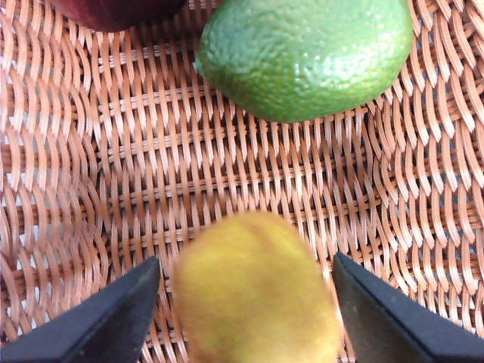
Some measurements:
Along the gripper's forward direction, how far do the fingertips have left to the woven brown wicker basket at (126, 155)? (in centimetres)

The woven brown wicker basket at (126, 155) is 5.2 cm ahead.

To aim at the woven brown wicker basket at (126, 155), where should the TCP go, across and up or down? (in centimetres)

5.8 cm to the left and 2.6 cm up to line up with the woven brown wicker basket at (126, 155).

